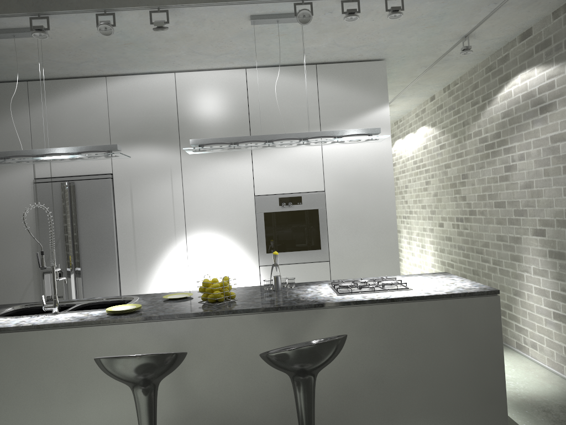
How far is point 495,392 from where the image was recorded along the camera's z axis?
3009 millimetres

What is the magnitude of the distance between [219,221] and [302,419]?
8.70 feet

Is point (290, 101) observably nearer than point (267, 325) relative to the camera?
No

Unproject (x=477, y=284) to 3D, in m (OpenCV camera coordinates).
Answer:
(1.29, 0.48, 3.26)

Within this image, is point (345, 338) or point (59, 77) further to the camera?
point (59, 77)

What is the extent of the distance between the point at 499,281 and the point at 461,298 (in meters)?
2.46

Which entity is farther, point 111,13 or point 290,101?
point 290,101

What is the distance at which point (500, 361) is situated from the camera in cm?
301

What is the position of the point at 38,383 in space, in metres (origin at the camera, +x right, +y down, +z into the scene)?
(-1.45, 1.02, 2.91)

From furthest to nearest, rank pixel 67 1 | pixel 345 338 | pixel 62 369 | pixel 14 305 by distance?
pixel 14 305, pixel 67 1, pixel 62 369, pixel 345 338

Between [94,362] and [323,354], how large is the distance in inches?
57.6

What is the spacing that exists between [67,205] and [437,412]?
3.72 m

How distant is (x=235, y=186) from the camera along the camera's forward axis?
4.85 m

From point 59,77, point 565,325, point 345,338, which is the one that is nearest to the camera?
point 345,338

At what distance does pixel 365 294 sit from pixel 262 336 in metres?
0.73

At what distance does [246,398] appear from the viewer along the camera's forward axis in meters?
2.96

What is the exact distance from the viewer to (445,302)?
9.84 feet

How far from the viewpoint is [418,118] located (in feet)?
24.3

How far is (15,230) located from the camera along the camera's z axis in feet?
15.7

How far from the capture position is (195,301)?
332 centimetres

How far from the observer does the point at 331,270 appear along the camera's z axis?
4.88 m

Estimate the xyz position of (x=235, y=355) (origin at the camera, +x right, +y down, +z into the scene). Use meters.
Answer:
(-0.28, 0.86, 2.96)

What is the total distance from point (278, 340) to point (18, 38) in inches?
118
